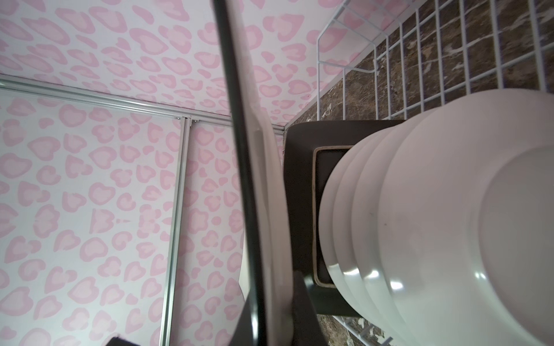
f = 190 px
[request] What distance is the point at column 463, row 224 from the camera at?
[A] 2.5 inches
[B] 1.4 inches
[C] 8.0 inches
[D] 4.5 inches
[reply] [D]
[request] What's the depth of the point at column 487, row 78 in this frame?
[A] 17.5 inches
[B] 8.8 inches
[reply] [B]
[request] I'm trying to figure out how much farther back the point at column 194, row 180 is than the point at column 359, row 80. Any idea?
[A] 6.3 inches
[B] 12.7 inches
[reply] [B]
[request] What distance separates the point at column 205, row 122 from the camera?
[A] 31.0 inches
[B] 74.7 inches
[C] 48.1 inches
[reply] [A]
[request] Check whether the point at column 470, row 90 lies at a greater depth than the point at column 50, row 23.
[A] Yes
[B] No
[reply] [B]
